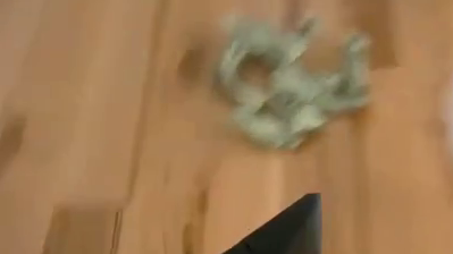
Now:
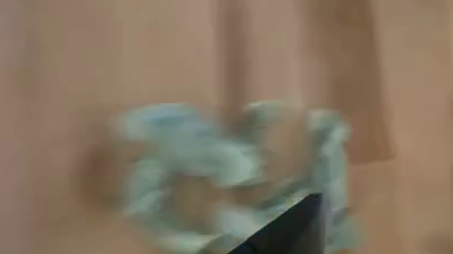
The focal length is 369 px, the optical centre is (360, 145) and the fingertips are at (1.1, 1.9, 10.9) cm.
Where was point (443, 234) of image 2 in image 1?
[438, 119]
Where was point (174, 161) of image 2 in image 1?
[251, 46]
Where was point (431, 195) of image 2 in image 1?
[429, 92]
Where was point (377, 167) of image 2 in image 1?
[389, 67]
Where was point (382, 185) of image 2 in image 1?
[392, 79]
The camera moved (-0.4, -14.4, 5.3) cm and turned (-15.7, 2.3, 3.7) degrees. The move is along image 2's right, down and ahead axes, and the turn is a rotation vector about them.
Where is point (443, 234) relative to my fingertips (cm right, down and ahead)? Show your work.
In image 1: (438, 119)
Lens distortion: small
Corrected for the turn = (438, 119) rotated by (15.7, -2.3, -3.7) degrees = (422, 8)
Shift in y = 8 - 234 = -226 px
Pixels from centre = 8 - 145 = -137 px
Depth = (focal length × move down - pixels from centre × move ahead) / shift = (369 × (-14.4) - (-137) × 5.3) / (-226) = (-5313.6 - (-726.1)) / (-226) = -4587.5 / (-226) = 20.3 cm
Right of the camera = (x - centre x) × depth / focal length = (443 - 360) × 20.3 / 369 = 4.6 cm
Down from the camera = (y - centre y) × depth / focal length = (234 - 145) × 20.3 / 369 = 4.9 cm
From the fingertips = (right, down, depth) - fingertips = (4.6, 4.9, 20.3) - (1.1, 1.9, 10.9) = (3.5, 3.0, 9.4) cm
Would the fingertips close on that exact spot? no
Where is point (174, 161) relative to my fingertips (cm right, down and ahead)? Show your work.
In image 1: (251, 46)
Lens distortion: small
Corrected for the turn = (251, 46) rotated by (15.7, -2.3, -3.7) degrees = (210, -67)
Shift in y = -67 - 161 = -228 px
Pixels from centre = -67 - 145 = -212 px
Depth = (focal length × move down - pixels from centre × move ahead) / shift = (369 × (-14.4) - (-212) × 5.3) / (-228) = (-5313.6 - (-1123.6)) / (-228) = -4190 / (-228) = 18.4 cm
Right of the camera = (x - centre x) × depth / focal length = (174 - 360) × 18.4 / 369 = -9.3 cm
Down from the camera = (y - centre y) × depth / focal length = (161 - 145) × 18.4 / 369 = 0.8 cm
From the fingertips = (right, down, depth) - fingertips = (-9.3, 0.8, 18.4) - (1.1, 1.9, 10.9) = (-10.4, -1.1, 7.5) cm
Would the fingertips close on that exact spot? no
